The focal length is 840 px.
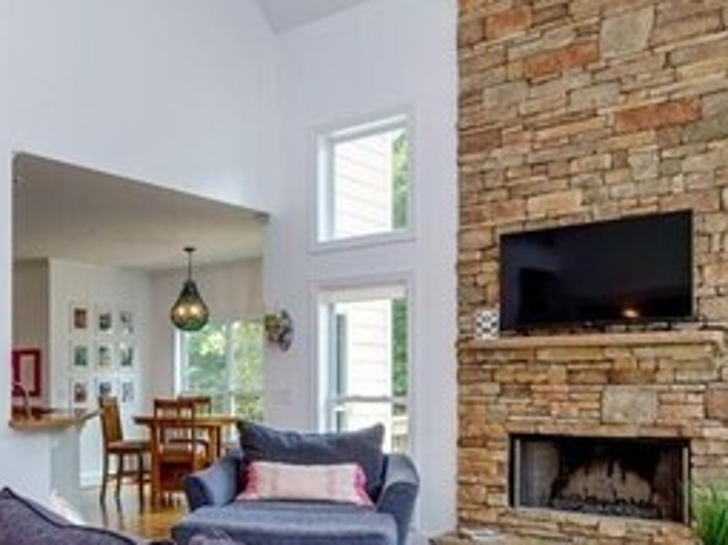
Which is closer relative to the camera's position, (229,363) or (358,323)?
(358,323)

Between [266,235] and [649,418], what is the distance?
302 centimetres

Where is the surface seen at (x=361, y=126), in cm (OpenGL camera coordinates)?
(-8, 104, -645)

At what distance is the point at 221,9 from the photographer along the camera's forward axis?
6.34 m

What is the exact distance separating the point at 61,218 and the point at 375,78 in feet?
8.50

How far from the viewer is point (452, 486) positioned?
5746 mm

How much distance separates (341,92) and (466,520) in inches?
125

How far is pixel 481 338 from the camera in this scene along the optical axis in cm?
571

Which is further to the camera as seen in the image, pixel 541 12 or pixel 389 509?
pixel 541 12

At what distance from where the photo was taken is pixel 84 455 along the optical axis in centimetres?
896

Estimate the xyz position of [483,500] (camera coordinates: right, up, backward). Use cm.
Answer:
(74, -149, -559)

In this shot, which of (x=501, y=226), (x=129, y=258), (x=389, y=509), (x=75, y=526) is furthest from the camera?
(x=129, y=258)

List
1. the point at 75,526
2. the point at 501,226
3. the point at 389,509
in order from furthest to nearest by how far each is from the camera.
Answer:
1. the point at 501,226
2. the point at 389,509
3. the point at 75,526

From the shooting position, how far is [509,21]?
19.5 feet

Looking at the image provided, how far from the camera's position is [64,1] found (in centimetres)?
504

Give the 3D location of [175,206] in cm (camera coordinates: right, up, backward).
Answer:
(-142, 49, -622)

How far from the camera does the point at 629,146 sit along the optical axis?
5.47 m

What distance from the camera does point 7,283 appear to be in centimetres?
437

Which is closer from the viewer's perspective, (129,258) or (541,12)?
(541,12)

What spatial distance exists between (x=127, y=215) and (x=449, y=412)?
2.85 metres

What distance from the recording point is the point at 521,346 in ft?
18.2

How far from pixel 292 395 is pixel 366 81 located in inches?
93.1

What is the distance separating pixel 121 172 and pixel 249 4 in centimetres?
203
